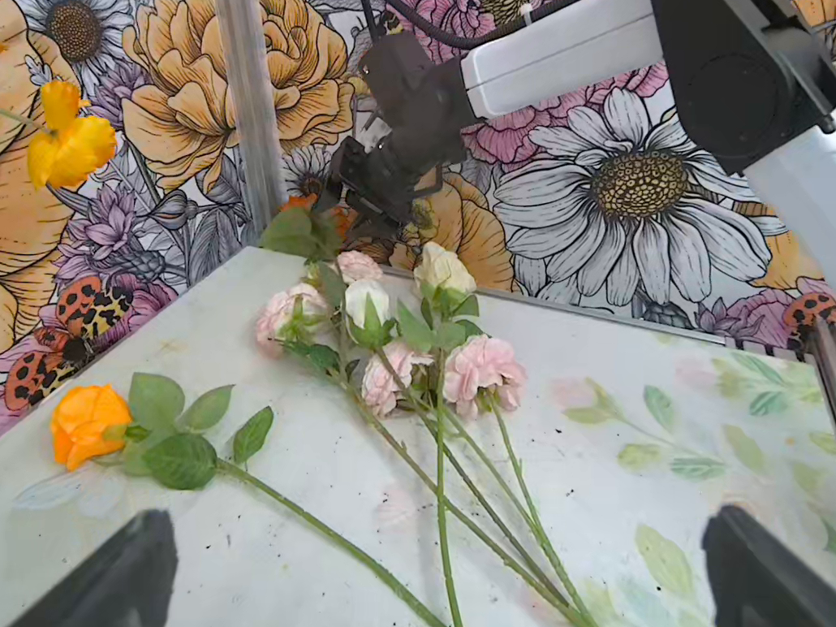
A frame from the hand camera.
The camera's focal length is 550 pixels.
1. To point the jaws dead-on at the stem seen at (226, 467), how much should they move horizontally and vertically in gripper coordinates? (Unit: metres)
Left 0.178 metres; down 0.273 metres
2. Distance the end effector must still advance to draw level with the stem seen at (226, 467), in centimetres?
About 25.6 centimetres
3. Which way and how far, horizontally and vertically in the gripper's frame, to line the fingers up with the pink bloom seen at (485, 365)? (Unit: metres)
Right 0.037 metres; down 0.227 metres
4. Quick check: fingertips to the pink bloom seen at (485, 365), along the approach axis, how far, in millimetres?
About 320 millimetres
